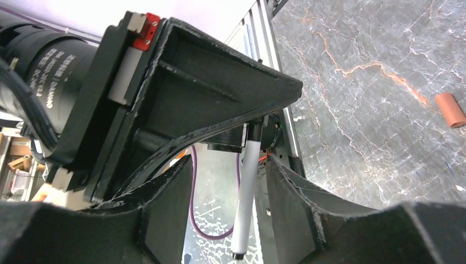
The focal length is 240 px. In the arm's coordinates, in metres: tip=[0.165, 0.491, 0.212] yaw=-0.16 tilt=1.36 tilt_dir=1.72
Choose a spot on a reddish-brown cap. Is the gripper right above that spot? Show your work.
Reddish-brown cap: at (449, 106)
Spot straight below the gripper: (229, 159)
Offset right in the image ≈ 0.073 m
Offset up in the image ≈ 0.056 m
Image right, in the arm's axes = (cos(yaw), sin(yaw)) = (cos(-0.16), sin(-0.16)) = (0.987, -0.159)
Image up, in the arm's axes = (-sin(yaw), cos(yaw)) = (0.159, 0.987)
Move = offset right × image right + offset up × image up = 0.073 × (0.987, -0.159) + 0.056 × (0.159, 0.987) = (0.081, 0.044) m
New position = tip + move = (0.165, 0.491) + (0.081, 0.044) = (0.246, 0.535) m
Distance to move = √(0.081² + 0.044²) = 0.092 m
Lined up (within 0.02 m)? 0.092 ≥ 0.02, so no
